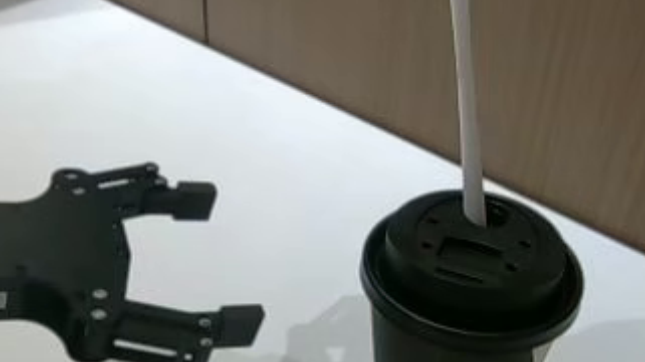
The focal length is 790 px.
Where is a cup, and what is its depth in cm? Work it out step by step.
Pixel: (467, 346)
Edge pixels: (373, 333), (578, 306)
Size in pixels = √((578 - 373)² + (333 - 306)²) = 207 px
True size ≈ 8.4 cm
Distance from the camera = focal length × true size / size in pixels = 790 × 8.4 / 207 = 32.1 cm
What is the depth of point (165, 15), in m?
0.763
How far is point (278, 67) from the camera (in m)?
0.671
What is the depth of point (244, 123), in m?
0.615
